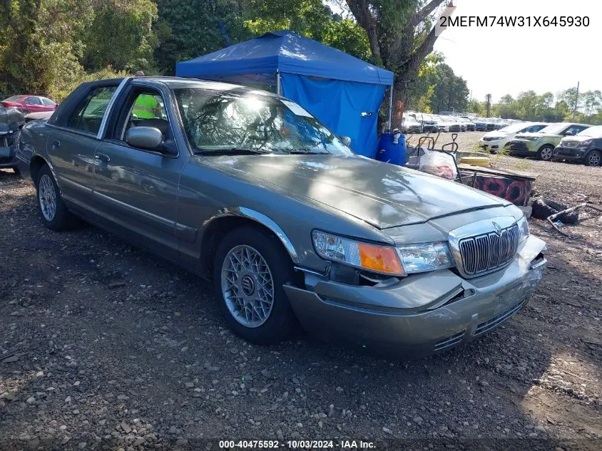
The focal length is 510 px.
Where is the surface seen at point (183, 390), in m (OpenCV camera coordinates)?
(-0.65, 0.92, 2.82)

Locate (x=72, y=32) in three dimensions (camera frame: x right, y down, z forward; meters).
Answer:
(-12.22, -10.33, 27.07)

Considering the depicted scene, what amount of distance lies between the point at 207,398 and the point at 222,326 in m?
0.82

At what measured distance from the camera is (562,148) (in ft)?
59.5

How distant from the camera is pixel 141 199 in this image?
3.89 meters

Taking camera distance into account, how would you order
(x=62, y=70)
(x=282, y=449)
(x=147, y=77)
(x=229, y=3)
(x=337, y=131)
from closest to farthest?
(x=282, y=449) < (x=147, y=77) < (x=337, y=131) < (x=62, y=70) < (x=229, y=3)

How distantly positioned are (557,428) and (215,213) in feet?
7.59

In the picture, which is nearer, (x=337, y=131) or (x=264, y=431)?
(x=264, y=431)

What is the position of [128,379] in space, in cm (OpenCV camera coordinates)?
(-98, 88, 288)

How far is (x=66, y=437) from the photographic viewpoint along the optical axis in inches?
94.1

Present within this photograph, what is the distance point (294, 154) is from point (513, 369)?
218 centimetres

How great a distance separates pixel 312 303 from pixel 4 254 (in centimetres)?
347

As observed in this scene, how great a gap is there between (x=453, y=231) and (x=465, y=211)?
1.14 feet

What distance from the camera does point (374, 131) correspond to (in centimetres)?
1056

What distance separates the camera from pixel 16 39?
2408cm

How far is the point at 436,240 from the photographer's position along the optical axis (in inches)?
109

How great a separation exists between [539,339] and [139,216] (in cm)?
311

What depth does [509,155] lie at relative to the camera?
19.6m

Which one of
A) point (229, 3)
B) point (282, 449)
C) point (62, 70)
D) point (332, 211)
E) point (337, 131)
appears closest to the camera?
point (282, 449)

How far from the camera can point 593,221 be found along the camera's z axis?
761cm

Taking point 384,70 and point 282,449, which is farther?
point 384,70

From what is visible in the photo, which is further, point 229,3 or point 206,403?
point 229,3

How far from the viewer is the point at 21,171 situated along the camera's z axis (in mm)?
5834
